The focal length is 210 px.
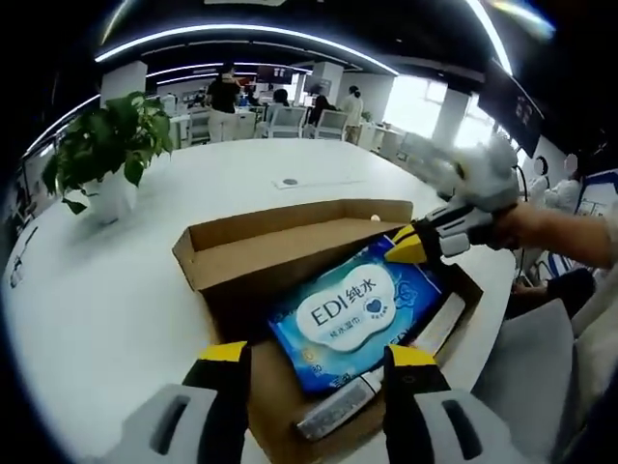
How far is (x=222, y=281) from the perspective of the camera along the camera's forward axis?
15.3 centimetres

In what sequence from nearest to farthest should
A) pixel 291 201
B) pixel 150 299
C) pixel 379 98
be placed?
pixel 150 299 → pixel 291 201 → pixel 379 98

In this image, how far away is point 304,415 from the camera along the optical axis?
14.5 centimetres

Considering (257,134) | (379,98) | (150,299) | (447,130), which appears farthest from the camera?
(379,98)

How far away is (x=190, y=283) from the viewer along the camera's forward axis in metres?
0.138

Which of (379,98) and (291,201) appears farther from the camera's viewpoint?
(379,98)

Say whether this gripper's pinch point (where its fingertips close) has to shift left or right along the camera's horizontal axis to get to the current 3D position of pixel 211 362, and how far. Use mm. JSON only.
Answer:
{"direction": "left", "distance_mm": 49}

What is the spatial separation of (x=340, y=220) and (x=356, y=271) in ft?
0.580

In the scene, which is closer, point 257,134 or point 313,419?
point 313,419

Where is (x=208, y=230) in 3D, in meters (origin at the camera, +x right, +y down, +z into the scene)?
(-0.162, -0.032, 0.266)

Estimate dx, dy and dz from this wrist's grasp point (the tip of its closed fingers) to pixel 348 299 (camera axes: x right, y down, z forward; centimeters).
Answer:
(3.2, -0.4, 7.3)

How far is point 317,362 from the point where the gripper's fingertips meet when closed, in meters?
0.064

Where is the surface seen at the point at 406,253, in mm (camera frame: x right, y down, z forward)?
(95, 2, 208)

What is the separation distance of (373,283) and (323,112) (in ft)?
9.658

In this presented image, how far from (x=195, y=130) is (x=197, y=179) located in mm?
2604

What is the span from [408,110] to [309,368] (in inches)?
207.75

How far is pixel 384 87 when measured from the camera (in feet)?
12.137

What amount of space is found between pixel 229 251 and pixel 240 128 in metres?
2.876

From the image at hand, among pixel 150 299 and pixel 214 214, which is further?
pixel 214 214

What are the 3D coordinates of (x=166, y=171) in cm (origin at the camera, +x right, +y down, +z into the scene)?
(-51.1, -27.1, 50.1)

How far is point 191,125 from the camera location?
200.1cm

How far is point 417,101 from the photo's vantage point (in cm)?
330.8

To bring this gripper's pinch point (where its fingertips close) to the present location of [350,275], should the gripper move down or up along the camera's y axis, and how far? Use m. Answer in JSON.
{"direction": "up", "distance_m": 0.025}

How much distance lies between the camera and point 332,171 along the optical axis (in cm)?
65.6

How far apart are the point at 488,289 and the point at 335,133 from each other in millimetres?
3040

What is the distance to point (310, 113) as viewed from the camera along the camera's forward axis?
2.597m

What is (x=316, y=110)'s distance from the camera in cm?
256.5
